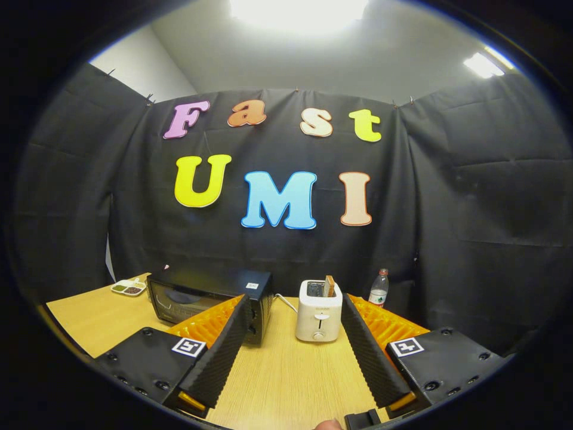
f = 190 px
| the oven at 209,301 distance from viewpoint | 375 millimeters |
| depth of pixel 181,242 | 926 millimeters |
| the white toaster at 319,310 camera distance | 411 millimeters |
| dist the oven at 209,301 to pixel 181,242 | 678 millimeters |
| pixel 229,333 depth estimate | 87 millimeters |
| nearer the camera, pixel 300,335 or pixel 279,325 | pixel 300,335 |
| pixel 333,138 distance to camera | 947 millimeters |
